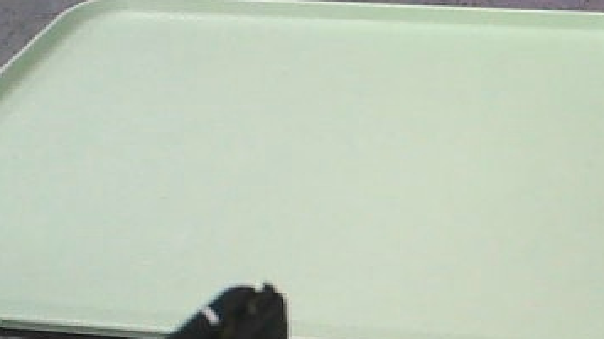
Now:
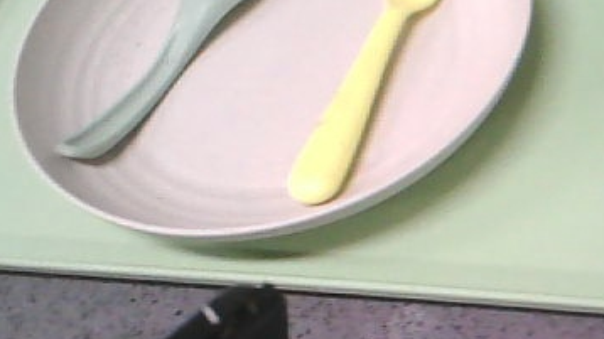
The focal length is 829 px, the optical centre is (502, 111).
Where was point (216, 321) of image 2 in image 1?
on the gripper
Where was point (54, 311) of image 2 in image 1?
out of view
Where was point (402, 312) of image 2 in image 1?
out of view
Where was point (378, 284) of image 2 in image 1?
out of view
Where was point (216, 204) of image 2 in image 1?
[178, 273]
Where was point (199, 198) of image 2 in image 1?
[163, 268]
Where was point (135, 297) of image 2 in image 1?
out of view
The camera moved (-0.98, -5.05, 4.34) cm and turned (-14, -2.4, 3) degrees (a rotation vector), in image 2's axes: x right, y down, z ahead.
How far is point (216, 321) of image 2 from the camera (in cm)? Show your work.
In image 1: it moves with the camera, so can't triangulate
Depth by eye ≈ 9.9 cm
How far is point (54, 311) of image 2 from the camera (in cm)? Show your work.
In image 1: out of view, so can't triangulate
Depth by eye ≈ 31.8 cm
